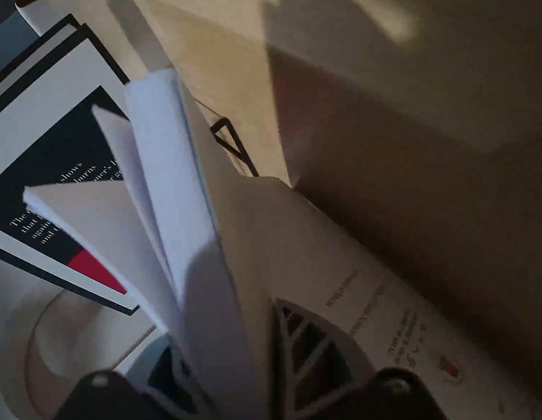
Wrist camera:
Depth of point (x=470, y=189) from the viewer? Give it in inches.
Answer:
4.6in.
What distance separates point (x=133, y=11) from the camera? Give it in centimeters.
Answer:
About 24.9cm from the camera.
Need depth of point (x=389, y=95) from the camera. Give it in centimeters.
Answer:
Around 11.4cm.
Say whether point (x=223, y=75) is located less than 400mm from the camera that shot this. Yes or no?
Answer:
yes
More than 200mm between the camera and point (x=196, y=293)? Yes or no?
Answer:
no
